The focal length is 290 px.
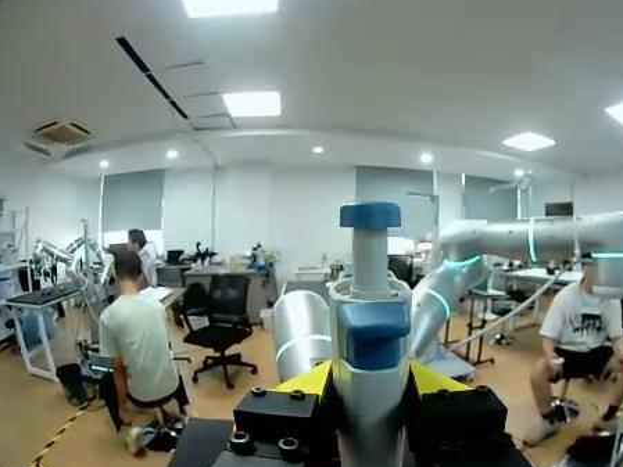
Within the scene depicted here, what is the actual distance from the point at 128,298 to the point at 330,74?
2.310 meters

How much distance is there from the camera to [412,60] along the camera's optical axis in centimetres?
199.7

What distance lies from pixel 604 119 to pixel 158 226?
7.036m

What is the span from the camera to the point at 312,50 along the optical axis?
197.4 cm

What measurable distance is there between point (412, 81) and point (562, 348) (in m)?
2.513

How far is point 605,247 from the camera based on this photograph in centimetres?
35.4

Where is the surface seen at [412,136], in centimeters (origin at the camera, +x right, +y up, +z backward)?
(140.2, 142.2, -389.8)

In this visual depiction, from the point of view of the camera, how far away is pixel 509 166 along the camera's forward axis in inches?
179.29

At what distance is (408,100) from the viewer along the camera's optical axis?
277.8cm

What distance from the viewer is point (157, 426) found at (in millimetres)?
1436

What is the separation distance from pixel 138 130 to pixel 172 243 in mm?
2395

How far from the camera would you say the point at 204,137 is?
3.700 metres

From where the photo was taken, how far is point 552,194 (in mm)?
5144

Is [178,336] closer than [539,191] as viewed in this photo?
Yes

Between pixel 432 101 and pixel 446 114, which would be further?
pixel 446 114

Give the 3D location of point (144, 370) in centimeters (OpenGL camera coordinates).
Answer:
(-91.8, -68.3, -125.7)

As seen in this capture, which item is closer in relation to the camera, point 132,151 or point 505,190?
point 132,151

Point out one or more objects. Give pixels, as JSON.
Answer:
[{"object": "pipette", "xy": [371, 324]}]
